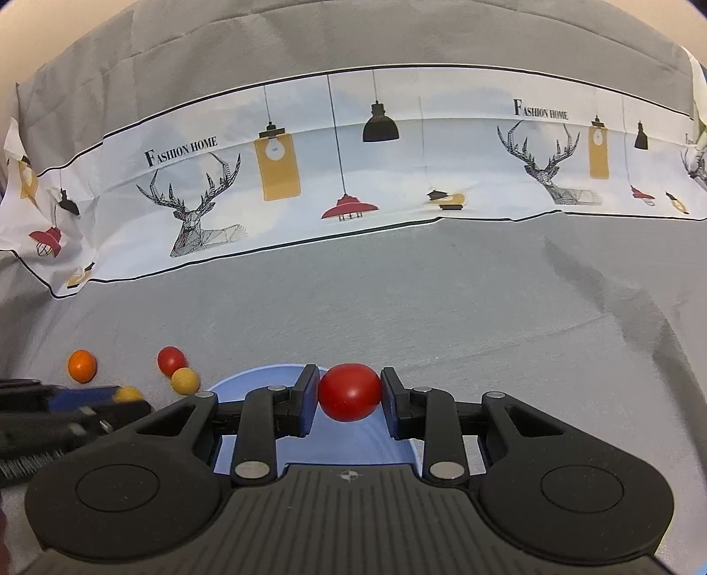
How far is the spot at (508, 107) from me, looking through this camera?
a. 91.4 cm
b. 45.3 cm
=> b. 45.3 cm
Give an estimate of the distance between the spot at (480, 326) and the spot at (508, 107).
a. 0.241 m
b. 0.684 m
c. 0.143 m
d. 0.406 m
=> d. 0.406 m
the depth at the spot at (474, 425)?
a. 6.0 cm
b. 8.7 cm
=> b. 8.7 cm
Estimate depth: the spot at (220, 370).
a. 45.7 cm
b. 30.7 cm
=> b. 30.7 cm
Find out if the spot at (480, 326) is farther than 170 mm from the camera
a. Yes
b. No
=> a. Yes
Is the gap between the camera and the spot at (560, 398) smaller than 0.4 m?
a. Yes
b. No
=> a. Yes
